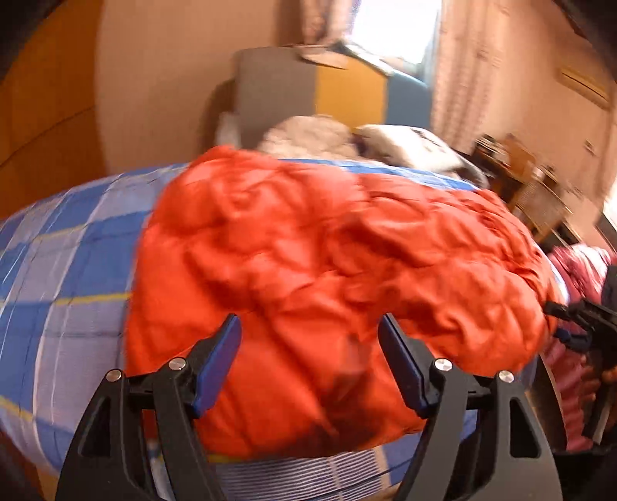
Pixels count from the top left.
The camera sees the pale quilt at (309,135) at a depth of 843 mm.
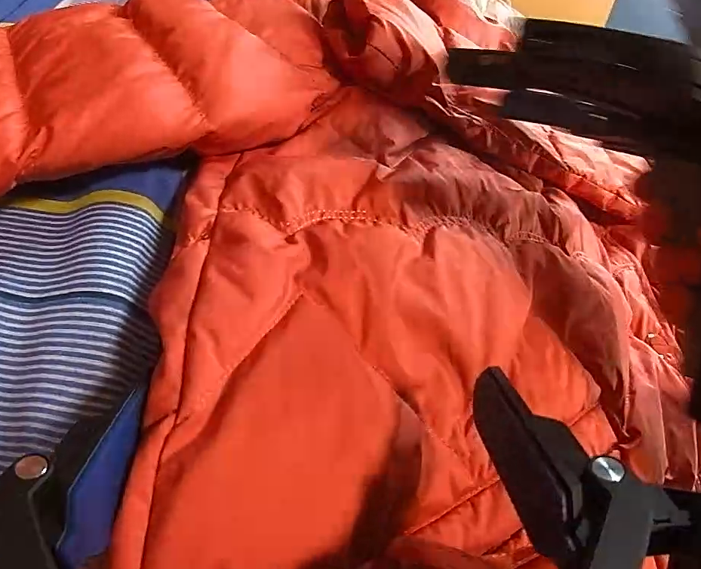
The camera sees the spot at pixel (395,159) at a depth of 205 mm.
